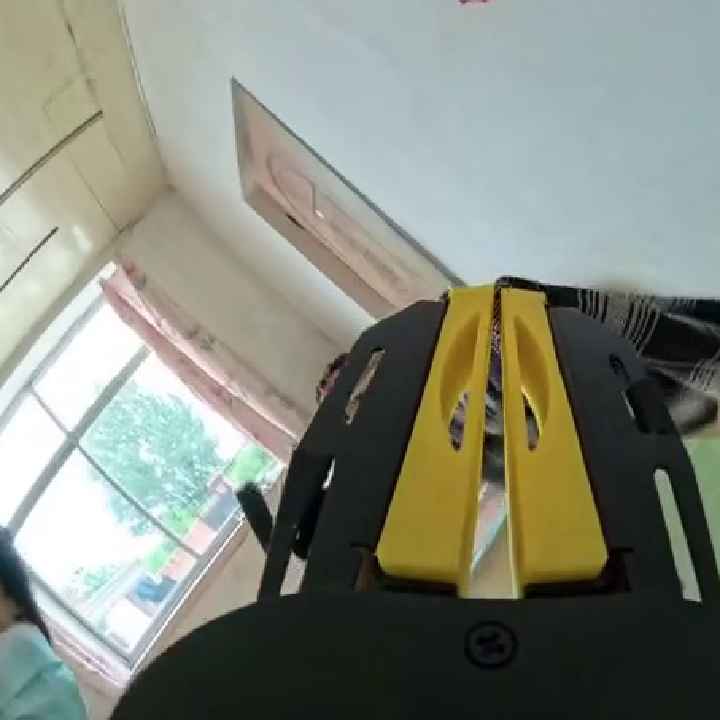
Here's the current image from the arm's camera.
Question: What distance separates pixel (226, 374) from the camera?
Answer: around 298 cm

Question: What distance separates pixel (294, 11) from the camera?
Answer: around 97 cm

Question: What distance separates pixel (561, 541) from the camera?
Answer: around 6 cm

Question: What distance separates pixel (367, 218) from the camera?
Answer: around 163 cm

